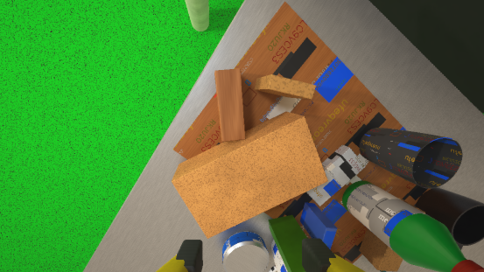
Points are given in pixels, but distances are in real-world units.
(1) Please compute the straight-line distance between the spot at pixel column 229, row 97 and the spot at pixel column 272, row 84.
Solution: approx. 0.06 m
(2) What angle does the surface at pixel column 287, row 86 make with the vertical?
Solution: approx. 90 deg
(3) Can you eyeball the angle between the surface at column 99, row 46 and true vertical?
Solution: approx. 90 deg
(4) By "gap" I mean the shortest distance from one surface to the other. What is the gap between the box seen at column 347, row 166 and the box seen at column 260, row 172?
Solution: approx. 0.02 m
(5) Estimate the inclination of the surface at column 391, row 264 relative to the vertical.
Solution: approx. 90 deg
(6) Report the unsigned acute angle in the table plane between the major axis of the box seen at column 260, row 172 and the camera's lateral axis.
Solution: approx. 25 deg
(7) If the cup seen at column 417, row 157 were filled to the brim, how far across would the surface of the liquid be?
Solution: approx. 0.07 m
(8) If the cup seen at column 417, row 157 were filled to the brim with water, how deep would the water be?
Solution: approx. 0.10 m
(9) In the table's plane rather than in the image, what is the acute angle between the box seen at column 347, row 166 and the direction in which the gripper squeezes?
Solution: approx. 44 deg
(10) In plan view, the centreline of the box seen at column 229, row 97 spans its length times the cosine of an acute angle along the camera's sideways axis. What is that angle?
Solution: approx. 86 deg
